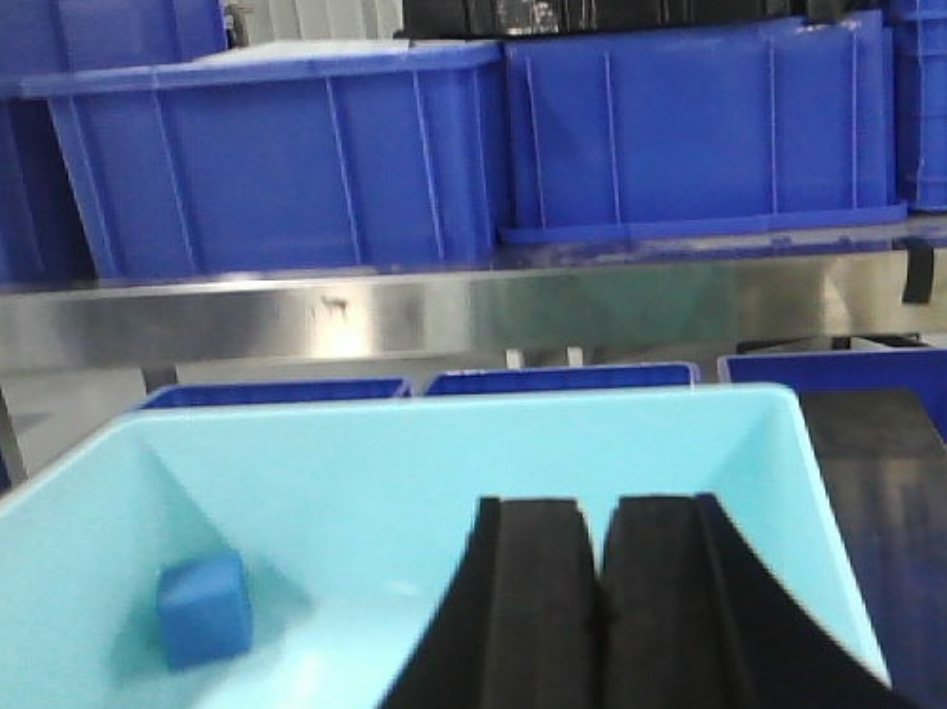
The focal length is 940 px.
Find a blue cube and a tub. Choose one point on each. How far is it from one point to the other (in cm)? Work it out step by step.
Blue cube: pixel (202, 605), depth ≈ 41.2 cm
Tub: pixel (464, 414), depth ≈ 43.0 cm
Difference across the image ≈ 13.8 cm
Depth difference = 43.0 − 41.2 = 1.8 cm
Total distance = √(difference across the image² + depth difference²) = √(13.8² + 1.8²) = 13.9 cm
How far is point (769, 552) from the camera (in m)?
0.417
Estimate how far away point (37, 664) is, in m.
0.367
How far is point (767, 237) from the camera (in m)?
0.749
